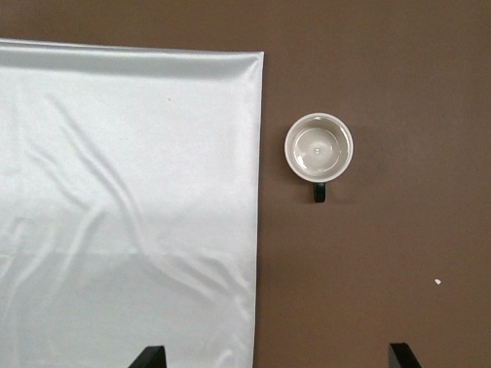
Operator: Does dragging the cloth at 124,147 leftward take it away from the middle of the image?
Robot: yes
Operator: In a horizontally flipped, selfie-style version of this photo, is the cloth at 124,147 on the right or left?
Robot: right
